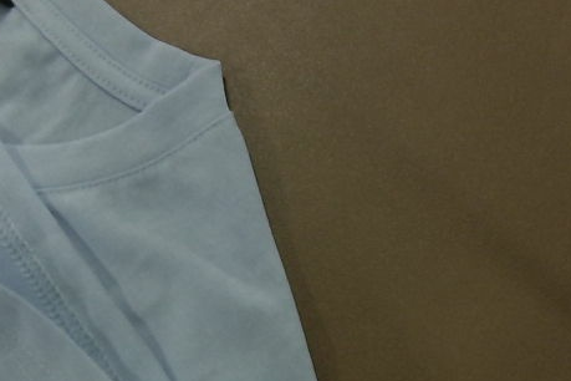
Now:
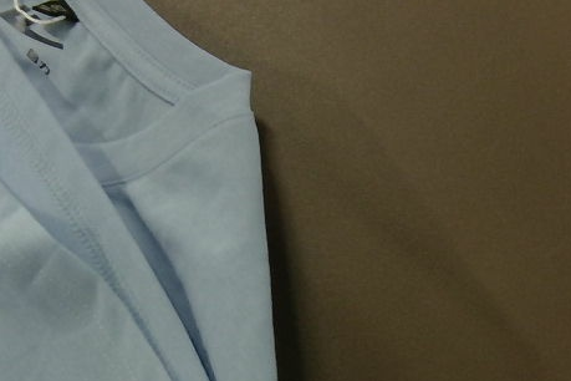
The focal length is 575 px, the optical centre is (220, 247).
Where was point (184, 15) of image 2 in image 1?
[142, 7]
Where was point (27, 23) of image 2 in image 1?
out of view
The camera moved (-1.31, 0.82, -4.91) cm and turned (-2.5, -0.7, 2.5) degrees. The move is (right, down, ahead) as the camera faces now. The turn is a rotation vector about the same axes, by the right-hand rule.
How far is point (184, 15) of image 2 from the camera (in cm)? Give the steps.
Match in image 1: (142, 7)
Lens distortion: small
Without the rotation = (142, 7) rotated by (2.5, 0.7, -2.5) degrees = (137, -19)
Disparity in x = 137 - 184 = -47 px
Pixels from centre = 137 - 220 = -83 px
Depth = (focal length × move right - pixels from centre × move ahead) / disparity = (575 × (-1.31) - (-83) × (-4.91)) / (-47) = (-753.25 - 407.53) / (-47) = -1160.78 / (-47) = 24.7 cm
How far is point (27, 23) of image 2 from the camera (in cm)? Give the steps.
Match in image 1: out of view, so can't triangulate
Estimated depth ≈ 25.2 cm
